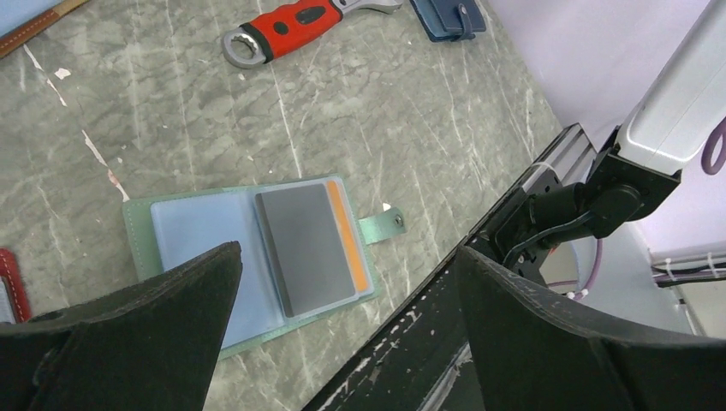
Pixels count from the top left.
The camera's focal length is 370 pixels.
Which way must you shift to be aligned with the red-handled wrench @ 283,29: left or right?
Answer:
Left
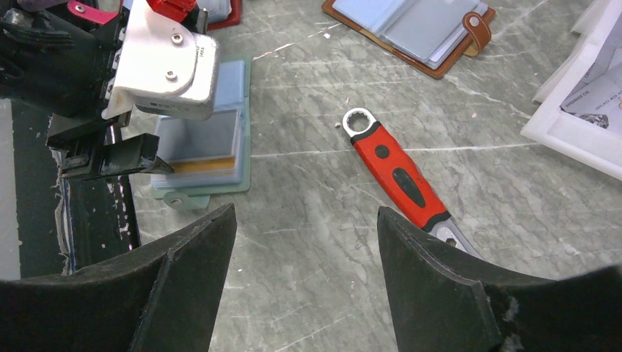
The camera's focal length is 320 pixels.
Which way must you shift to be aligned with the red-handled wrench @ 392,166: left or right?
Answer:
Right
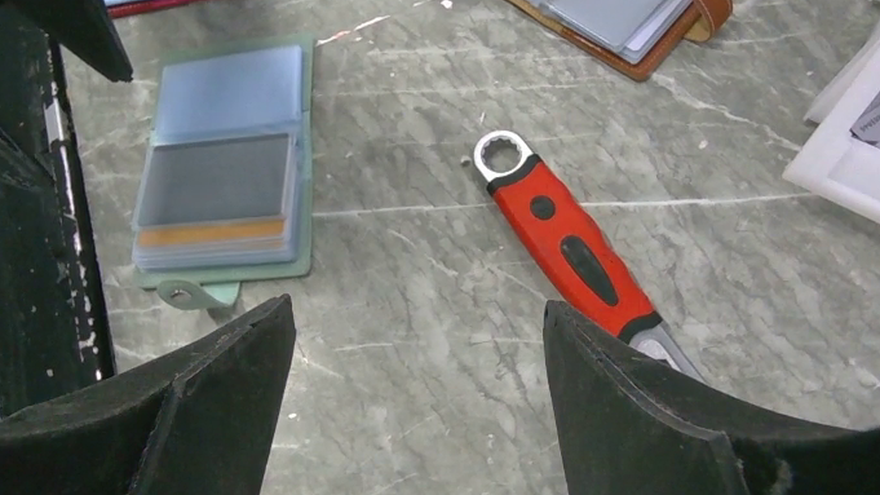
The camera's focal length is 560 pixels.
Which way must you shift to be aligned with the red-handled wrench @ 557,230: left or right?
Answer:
Right
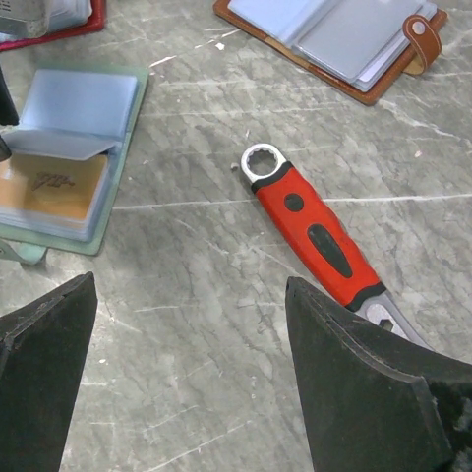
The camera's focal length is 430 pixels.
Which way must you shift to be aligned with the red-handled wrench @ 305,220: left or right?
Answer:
Right
